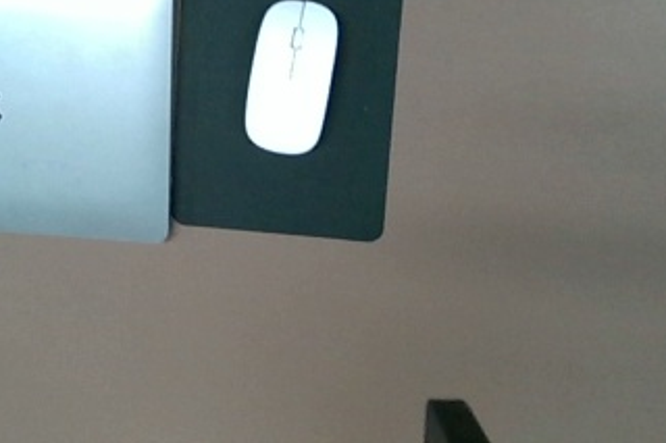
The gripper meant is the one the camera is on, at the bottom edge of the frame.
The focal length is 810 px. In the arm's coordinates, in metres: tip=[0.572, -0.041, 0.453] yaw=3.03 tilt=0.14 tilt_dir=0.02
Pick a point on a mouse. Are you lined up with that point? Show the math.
Mouse: pixel (298, 32)
Where the gripper would land: (308, 153)
Offset right in the image ≈ -0.005 m
Offset up in the image ≈ 0.091 m
Image right, in the arm's axes = (cos(yaw), sin(yaw)) = (cos(3.03), sin(3.03)) = (-0.994, 0.111)
Image up, in the arm's axes = (-sin(yaw), cos(yaw)) = (-0.111, -0.994)
Move = offset right × image right + offset up × image up = -0.005 × (-0.994, 0.111) + 0.091 × (-0.111, -0.994) = (-0.005, -0.091) m
Goal = tip + move = (0.572, -0.041) + (-0.005, -0.091) = (0.567, -0.132) m
Length of the move = √((-0.005)² + (-0.091)²) = 0.091 m
Lined up (within 0.02 m)? 0.091 ≥ 0.02, so no
